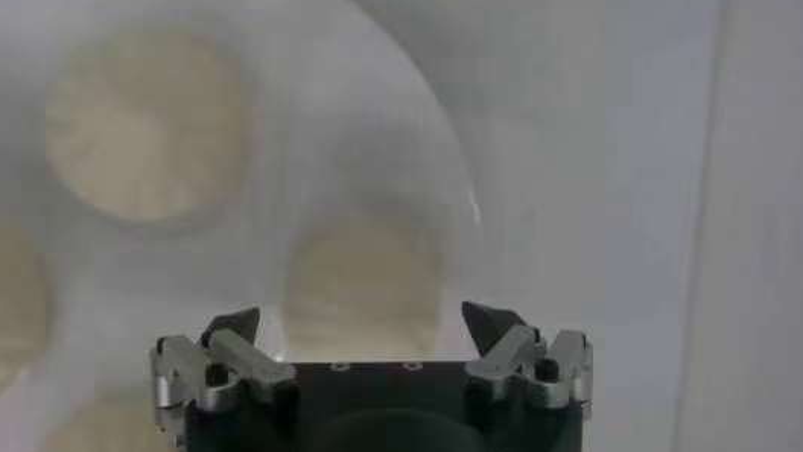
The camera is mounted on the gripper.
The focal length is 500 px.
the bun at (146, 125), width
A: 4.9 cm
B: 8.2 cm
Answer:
B
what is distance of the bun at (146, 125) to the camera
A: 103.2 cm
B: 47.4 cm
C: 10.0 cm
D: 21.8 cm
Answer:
D
